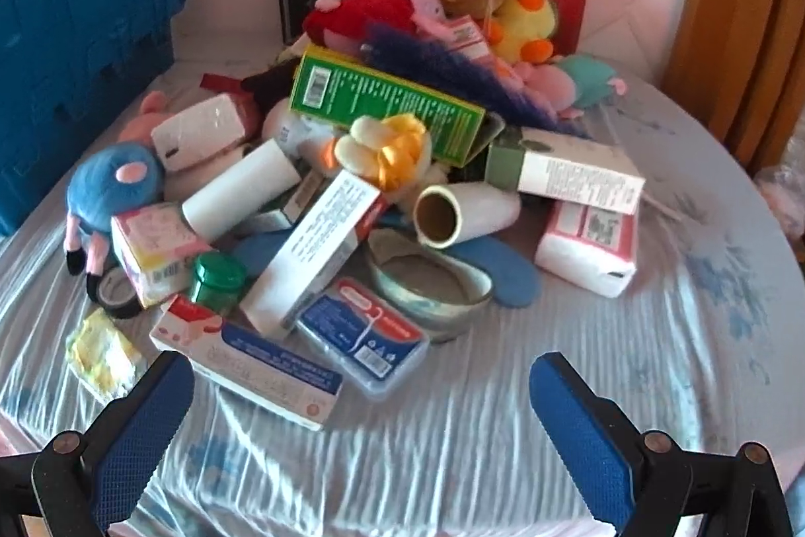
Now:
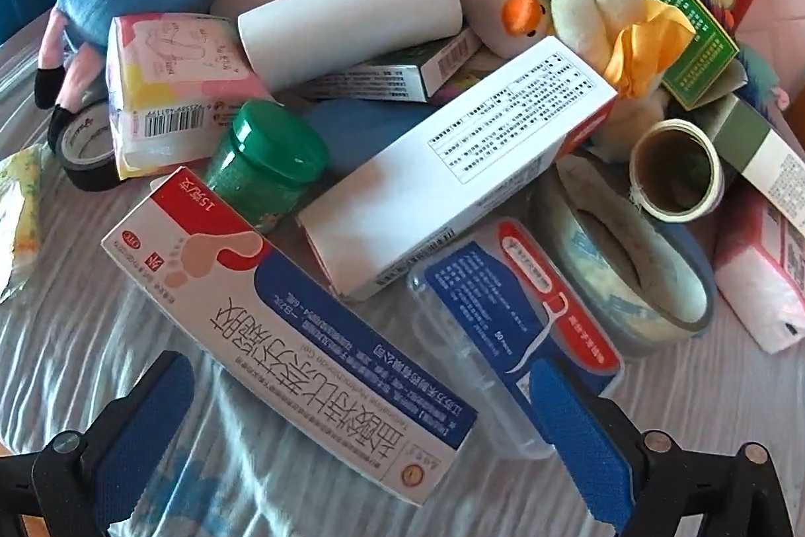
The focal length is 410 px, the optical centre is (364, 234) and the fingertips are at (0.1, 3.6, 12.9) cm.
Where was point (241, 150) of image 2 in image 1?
[203, 280]
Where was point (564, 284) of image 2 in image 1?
[380, 302]
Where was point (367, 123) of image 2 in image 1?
[263, 248]
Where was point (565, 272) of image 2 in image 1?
[382, 295]
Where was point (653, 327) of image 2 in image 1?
[443, 310]
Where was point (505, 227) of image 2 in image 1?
[342, 282]
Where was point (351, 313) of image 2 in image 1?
[269, 342]
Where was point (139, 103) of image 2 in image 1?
[146, 267]
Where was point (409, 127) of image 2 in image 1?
[281, 245]
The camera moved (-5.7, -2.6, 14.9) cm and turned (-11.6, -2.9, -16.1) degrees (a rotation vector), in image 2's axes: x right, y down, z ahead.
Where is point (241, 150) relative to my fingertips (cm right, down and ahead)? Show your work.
Match in image 1: (203, 280)
Lens distortion: too large to triangulate
Depth by eye: about 14.2 cm
Right of the camera: about -4.4 cm
Down from the camera: about -3.1 cm
Offset = (right, down, depth) - fingertips = (-4.4, -3.1, 14.2) - (0.1, 3.6, 12.9) = (-4.5, -6.7, 1.3) cm
Would the fingertips close on that exact spot? no
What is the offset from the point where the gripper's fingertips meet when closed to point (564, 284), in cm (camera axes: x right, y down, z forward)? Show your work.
Match in image 1: (380, 302)
Lens distortion: too large to triangulate
Depth by eye: about 14.5 cm
Right of the camera: about 7.8 cm
Down from the camera: about 1.9 cm
Offset = (right, down, depth) - fingertips = (7.8, 1.9, 14.5) - (0.1, 3.6, 12.9) = (7.7, -1.7, 1.6) cm
Would the fingertips close on that exact spot? no
